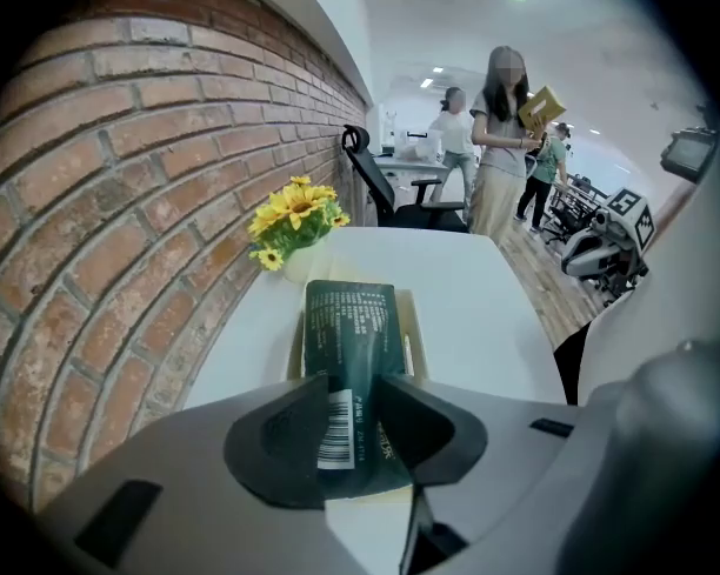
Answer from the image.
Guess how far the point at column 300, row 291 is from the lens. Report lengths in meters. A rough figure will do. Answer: 0.33 meters
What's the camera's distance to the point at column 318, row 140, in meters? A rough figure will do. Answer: 0.62 meters
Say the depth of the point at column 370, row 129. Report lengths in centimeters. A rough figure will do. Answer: 213 centimeters
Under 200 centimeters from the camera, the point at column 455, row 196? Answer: nope
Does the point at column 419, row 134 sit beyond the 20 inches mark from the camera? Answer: yep
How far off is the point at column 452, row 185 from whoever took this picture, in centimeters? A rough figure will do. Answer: 322 centimeters
